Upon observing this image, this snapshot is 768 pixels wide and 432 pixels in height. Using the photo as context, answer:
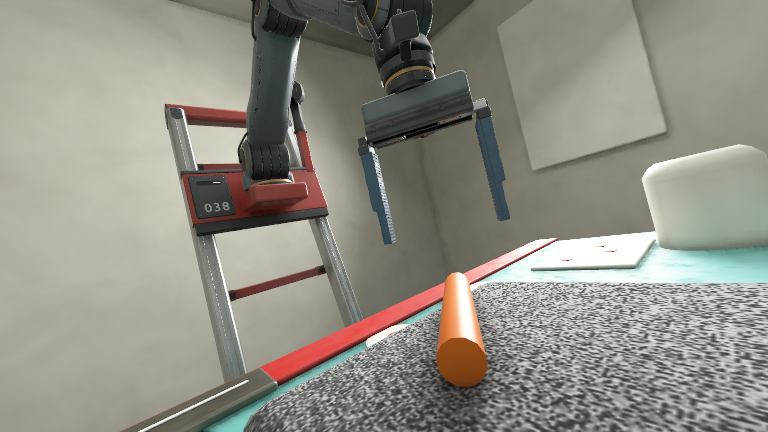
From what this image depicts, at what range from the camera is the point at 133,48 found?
1.936 metres

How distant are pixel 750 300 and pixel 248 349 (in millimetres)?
2386

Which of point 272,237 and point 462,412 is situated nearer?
point 462,412

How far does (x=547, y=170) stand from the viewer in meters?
2.520

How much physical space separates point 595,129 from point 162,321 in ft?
10.921

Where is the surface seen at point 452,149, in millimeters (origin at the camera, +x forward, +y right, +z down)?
(3241, 783, -760)

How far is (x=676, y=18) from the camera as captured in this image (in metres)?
1.824

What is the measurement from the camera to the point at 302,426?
0.221 meters

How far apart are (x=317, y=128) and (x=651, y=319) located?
2778mm

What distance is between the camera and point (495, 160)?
0.320 m

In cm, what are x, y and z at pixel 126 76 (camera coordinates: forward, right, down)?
(188.5, -171.2, -92.8)

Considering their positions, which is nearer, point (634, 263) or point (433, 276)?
point (634, 263)

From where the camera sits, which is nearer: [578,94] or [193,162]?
[193,162]

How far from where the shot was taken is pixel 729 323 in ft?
0.761

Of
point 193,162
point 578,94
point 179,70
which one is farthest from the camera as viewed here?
point 578,94

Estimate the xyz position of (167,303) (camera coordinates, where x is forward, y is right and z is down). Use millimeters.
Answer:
(1811, -1383, 559)

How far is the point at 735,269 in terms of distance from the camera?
0.484 metres

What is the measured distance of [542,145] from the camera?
2.487 meters

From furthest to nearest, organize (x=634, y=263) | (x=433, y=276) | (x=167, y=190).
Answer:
(x=433, y=276), (x=167, y=190), (x=634, y=263)

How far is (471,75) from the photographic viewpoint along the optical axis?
9.653 ft

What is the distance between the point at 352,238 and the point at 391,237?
2.422m

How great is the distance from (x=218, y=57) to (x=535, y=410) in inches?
113.68

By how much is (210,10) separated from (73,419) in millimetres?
2847
